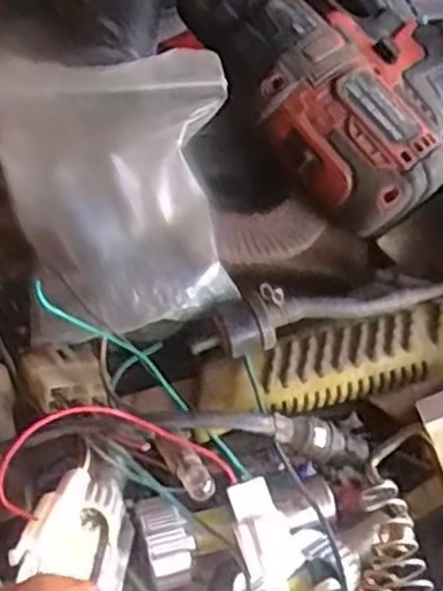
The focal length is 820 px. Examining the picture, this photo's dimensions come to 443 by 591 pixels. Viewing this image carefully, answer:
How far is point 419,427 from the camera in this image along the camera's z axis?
32.2cm

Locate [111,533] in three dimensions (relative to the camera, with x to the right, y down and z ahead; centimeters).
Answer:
(-3.9, 8.4, 28.9)

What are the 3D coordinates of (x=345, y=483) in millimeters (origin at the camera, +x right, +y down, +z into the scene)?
(50, 77, 339)

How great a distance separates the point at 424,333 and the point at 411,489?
0.06 m

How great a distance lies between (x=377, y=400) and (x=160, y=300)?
3.89 inches

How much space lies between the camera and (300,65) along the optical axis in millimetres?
336

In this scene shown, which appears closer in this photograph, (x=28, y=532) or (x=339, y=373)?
(x=28, y=532)

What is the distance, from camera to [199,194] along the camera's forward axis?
31.6 cm

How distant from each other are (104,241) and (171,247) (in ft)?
0.09

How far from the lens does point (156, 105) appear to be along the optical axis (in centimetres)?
32.0

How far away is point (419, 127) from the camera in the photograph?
0.33 metres

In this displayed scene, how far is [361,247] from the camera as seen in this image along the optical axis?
36.9 centimetres

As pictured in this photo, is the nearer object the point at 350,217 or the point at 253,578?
the point at 253,578

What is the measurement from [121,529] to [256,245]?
12.3cm

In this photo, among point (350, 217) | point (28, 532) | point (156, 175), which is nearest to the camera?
point (28, 532)

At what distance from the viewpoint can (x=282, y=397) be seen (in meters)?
0.32

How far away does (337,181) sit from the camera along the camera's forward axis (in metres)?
0.34

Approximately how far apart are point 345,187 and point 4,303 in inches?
6.14

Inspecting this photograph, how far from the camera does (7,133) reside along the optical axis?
1.105ft

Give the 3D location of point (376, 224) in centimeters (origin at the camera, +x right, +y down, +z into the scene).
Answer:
(6.3, -3.0, 34.2)

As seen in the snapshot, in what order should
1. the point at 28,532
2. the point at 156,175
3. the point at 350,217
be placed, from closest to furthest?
1. the point at 28,532
2. the point at 156,175
3. the point at 350,217

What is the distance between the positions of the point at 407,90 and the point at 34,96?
15.9 cm

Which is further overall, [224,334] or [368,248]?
[368,248]
